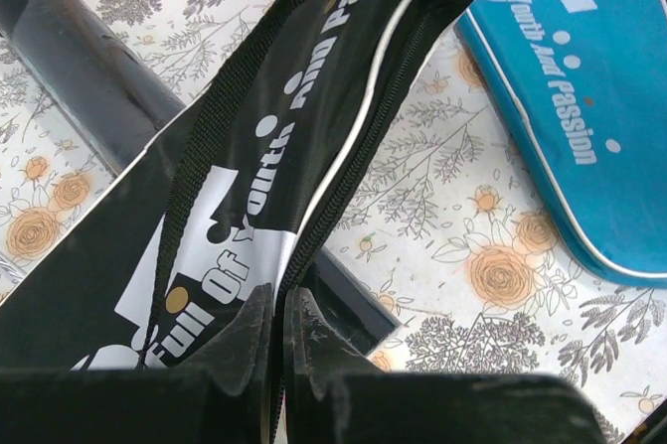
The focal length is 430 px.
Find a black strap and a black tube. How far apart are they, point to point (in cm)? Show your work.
Black strap: pixel (231, 83), depth ≈ 20.2 cm
Black tube: pixel (119, 104), depth ≈ 27.5 cm
Gap in the image plane ≈ 8.4 cm
Depth gap = 27.5 - 20.2 = 7.3 cm
Total distance = √(gap in the image plane² + depth gap²) = √(8.4² + 7.3²) = 11.1 cm
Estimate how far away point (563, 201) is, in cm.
27.1
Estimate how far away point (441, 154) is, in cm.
30.9
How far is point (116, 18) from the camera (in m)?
0.381
